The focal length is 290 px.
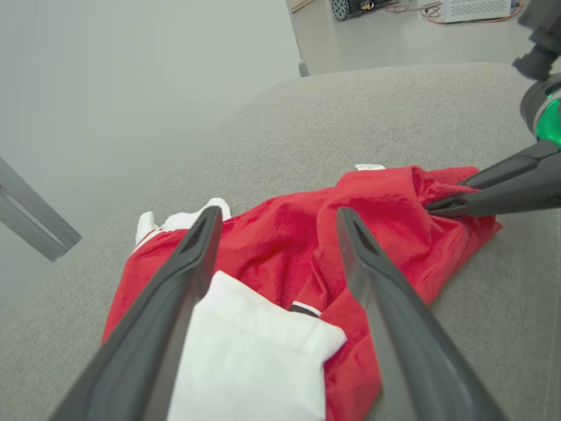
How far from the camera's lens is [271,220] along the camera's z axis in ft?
0.721

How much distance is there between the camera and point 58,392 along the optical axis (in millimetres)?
203

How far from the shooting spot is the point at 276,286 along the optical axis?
0.203 meters

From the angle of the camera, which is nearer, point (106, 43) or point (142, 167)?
point (106, 43)

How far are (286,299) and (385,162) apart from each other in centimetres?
17.6

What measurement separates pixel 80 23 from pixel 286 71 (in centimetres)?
68.5

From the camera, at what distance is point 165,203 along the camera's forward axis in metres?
0.356

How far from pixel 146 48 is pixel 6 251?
538 mm

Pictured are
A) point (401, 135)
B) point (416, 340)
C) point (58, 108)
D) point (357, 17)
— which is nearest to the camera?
point (416, 340)

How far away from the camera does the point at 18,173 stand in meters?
0.515

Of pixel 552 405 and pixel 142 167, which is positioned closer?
pixel 552 405

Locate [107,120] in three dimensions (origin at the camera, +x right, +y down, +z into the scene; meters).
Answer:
(-0.394, -0.206, 0.621)

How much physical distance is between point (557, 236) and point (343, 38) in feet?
7.554

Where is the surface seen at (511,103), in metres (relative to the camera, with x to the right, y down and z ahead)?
(0.264, -0.122, 0.325)

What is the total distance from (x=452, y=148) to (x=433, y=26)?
6.412ft

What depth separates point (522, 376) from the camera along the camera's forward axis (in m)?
0.162

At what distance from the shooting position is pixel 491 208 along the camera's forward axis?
6.59 inches

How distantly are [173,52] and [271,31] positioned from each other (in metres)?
0.406

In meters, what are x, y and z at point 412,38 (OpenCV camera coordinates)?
(0.790, -1.028, 1.678)

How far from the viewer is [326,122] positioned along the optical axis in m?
0.389

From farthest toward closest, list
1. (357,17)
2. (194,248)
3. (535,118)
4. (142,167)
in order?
(357,17) → (142,167) → (535,118) → (194,248)

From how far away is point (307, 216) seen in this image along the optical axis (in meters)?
0.220
